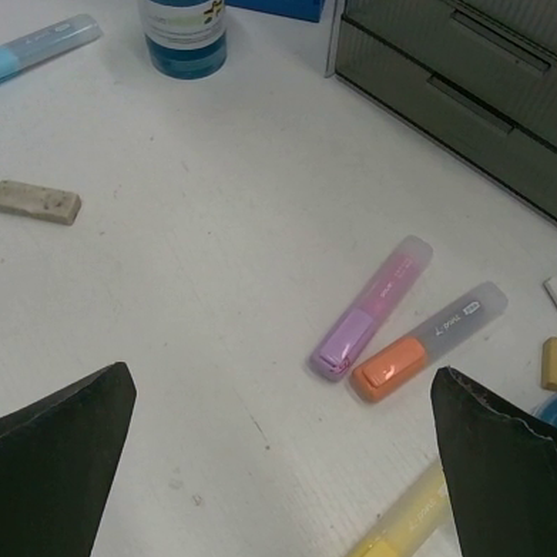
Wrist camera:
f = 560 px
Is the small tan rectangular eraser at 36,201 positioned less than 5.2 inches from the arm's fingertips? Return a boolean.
false
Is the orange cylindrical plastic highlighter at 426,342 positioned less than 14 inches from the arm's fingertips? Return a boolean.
true
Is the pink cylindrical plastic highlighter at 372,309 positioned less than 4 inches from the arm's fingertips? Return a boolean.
false
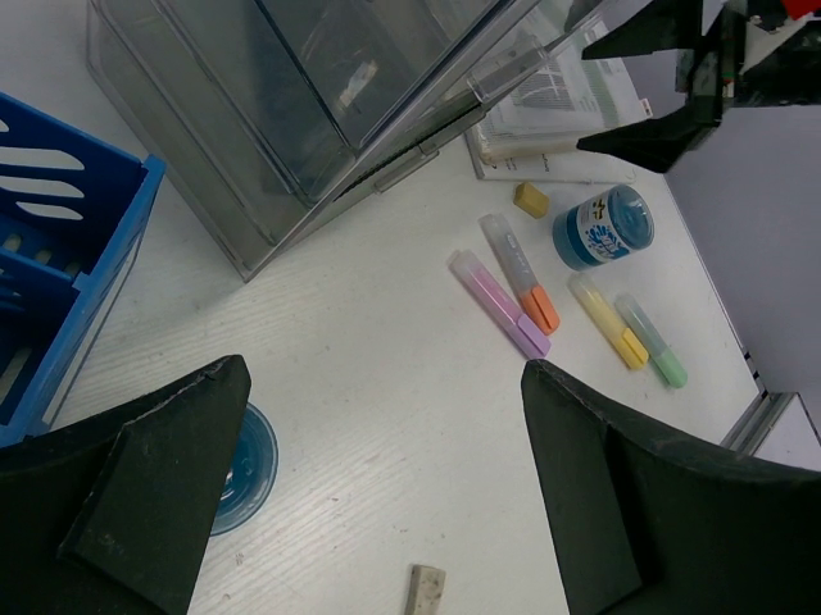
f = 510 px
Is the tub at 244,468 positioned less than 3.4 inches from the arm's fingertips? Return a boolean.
false
